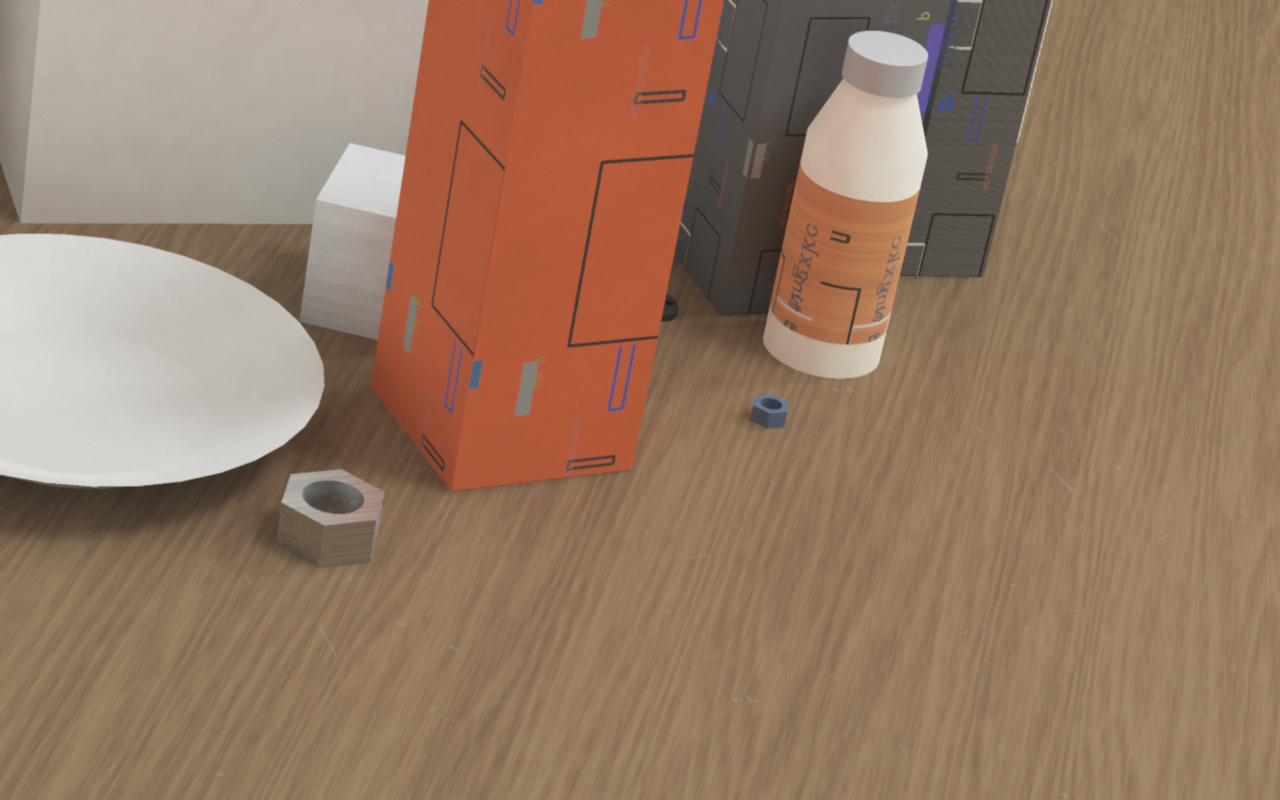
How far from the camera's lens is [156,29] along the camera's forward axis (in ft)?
4.242

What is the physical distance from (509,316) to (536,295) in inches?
0.46

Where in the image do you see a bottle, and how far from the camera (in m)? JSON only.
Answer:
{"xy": [851, 213], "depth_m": 1.285}

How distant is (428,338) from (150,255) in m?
0.127

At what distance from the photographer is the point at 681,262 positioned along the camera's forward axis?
1.379 m

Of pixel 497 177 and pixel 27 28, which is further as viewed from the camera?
pixel 27 28

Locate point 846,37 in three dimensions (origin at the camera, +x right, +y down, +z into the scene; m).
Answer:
(0.078, -0.137, 1.301)

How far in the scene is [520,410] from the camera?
47.11 inches

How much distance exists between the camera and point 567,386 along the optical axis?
1201 mm

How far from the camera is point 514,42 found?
3.688 feet

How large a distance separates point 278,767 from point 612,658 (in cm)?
13.3

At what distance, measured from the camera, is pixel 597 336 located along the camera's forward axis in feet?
3.921

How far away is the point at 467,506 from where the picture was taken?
3.924 ft

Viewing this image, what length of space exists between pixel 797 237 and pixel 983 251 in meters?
0.134

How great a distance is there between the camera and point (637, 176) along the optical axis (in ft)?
3.827

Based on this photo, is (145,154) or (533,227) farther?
(145,154)

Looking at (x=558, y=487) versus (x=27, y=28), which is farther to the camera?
(x=27, y=28)

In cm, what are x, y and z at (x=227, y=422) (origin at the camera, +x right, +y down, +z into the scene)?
(-14.4, 0.8, 120.4)
